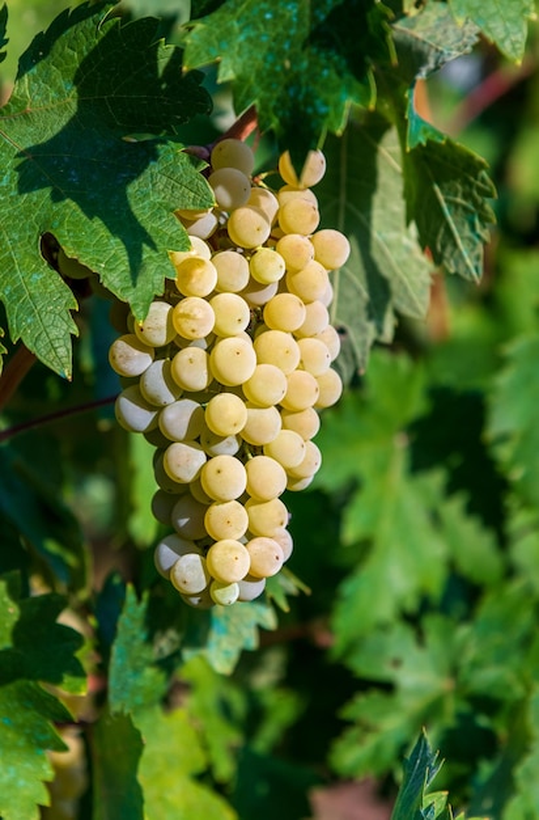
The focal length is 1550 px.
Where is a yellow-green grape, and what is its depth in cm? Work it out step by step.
Pixel: (189, 518)
Opposite edges: (183, 495), (194, 540)
Apparent span = sqrt((194 - 183)^2 + (540 - 495)^2) = 46 px
True span: about 1.7 cm
Depth = focal length * true span / apparent span = 1550 * 1.7 / 46 = 57.3 cm
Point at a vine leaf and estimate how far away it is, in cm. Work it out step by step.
Pixel: (372, 236)
Opposite edges: (361, 126), (364, 367)
Apparent span = sqrt((364 - 361)^2 + (367 - 126)^2) = 241 px
True span: about 10.5 cm
Depth = focal length * true span / apparent span = 1550 * 10.5 / 241 = 67.5 cm
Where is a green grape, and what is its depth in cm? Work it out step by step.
Pixel: (224, 478)
Opposite edges: (206, 463), (241, 494)
Apparent span = sqrt((241 - 206)^2 + (494 - 463)^2) = 47 px
True span: about 1.7 cm
Depth = focal length * true span / apparent span = 1550 * 1.7 / 47 = 56.1 cm
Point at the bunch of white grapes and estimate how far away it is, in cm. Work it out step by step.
Pixel: (236, 375)
Opposite edges: (204, 607), (251, 151)
Apparent span = sqrt((251 - 204)^2 + (607 - 151)^2) = 458 px
True span: about 16.9 cm
Depth = focal length * true span / apparent span = 1550 * 16.9 / 458 = 57.2 cm
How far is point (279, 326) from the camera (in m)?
0.575
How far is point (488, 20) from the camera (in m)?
0.562
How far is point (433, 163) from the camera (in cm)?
63.0
